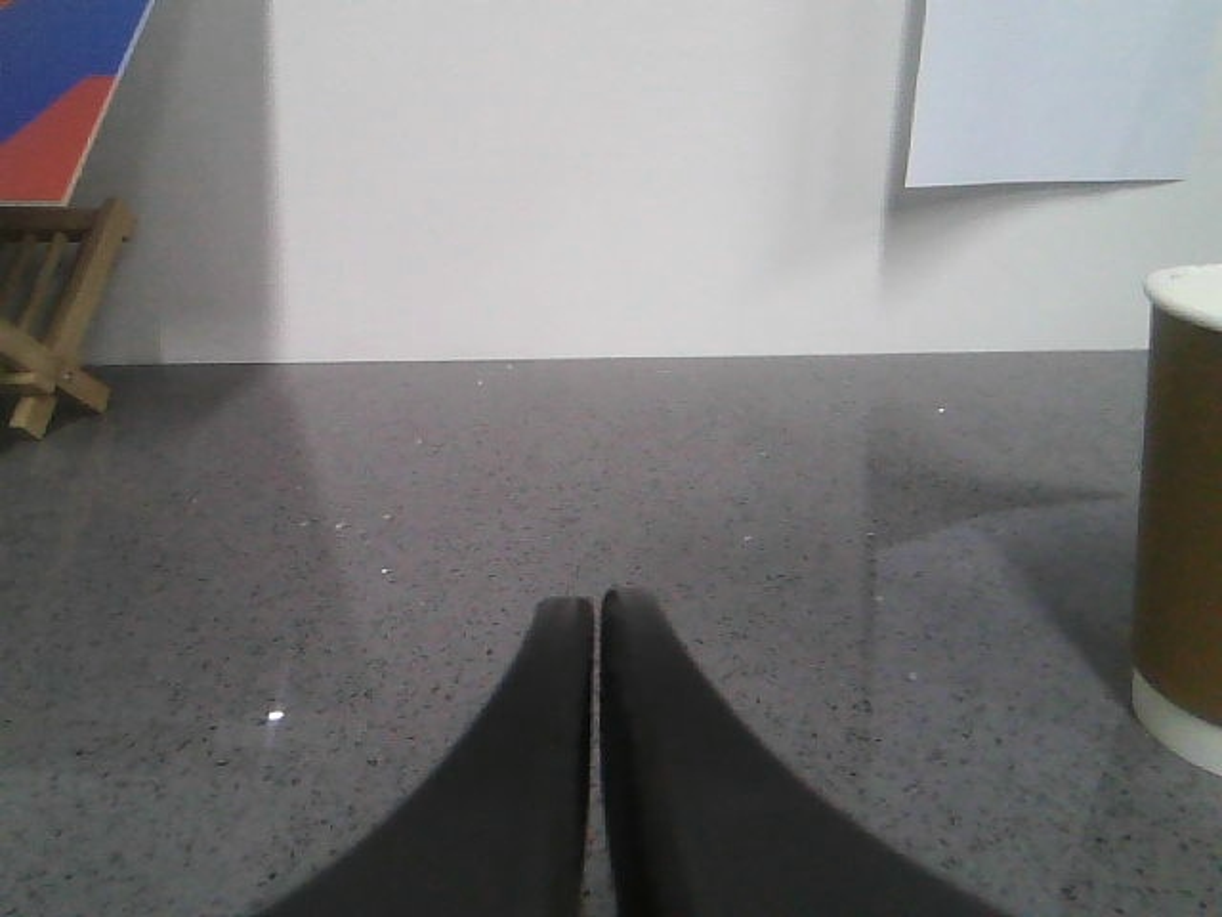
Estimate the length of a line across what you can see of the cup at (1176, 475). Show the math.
True size ≈ 13.7 cm
Edges: (1176, 268), (1176, 753)
Size in the image = 753 - 268 = 485 px
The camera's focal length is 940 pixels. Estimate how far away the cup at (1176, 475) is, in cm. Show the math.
Distance from the camera = focal length * true size / size in the image = 940 * 13.7 / 485 = 26.6 cm
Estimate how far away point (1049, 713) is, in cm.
27.2
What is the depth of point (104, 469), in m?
0.478
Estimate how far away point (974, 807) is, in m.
0.238
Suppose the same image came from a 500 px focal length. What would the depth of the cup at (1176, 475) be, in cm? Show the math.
Distance from the camera = focal length * true size / size in the image = 500 * 13.7 / 485 = 14.1 cm
